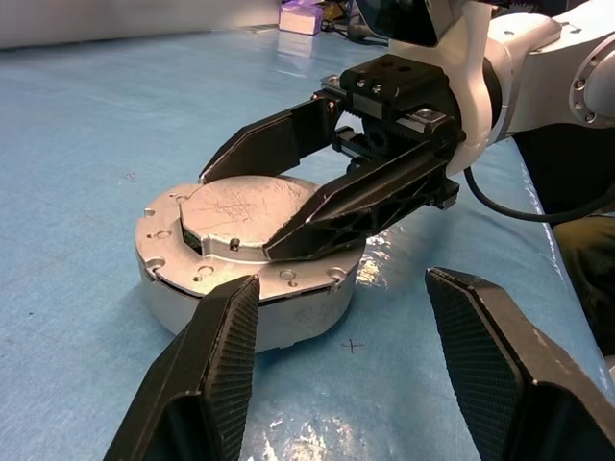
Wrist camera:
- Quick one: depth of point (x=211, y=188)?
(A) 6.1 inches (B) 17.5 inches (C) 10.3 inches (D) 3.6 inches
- (A) 6.1 inches
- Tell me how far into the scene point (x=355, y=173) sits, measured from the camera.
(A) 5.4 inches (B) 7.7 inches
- (A) 5.4 inches
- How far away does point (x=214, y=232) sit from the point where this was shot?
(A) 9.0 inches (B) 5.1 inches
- (B) 5.1 inches
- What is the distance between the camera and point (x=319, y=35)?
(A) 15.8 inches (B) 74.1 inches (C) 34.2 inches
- (C) 34.2 inches
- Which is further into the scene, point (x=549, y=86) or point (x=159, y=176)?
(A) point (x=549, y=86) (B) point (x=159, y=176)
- (B) point (x=159, y=176)
